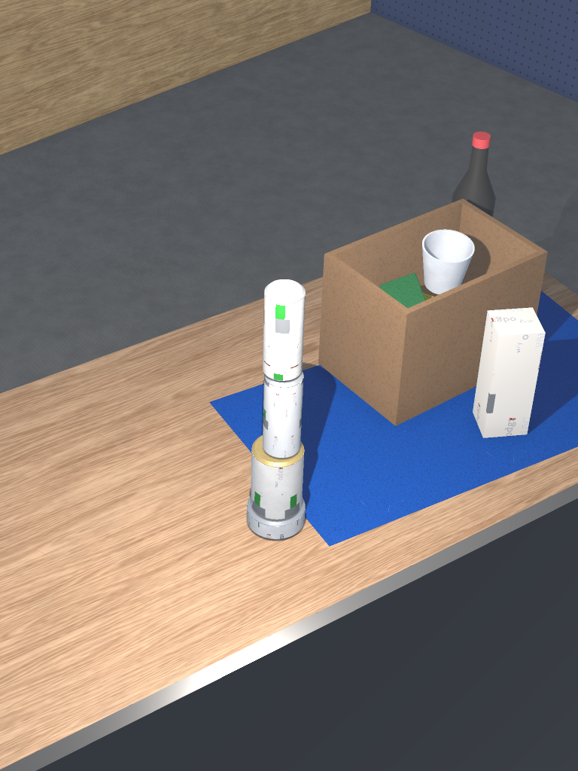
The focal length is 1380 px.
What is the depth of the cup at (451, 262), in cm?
219.0
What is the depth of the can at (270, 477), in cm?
191.1
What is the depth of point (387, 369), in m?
2.175
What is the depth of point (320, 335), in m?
2.297
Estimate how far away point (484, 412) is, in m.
2.180
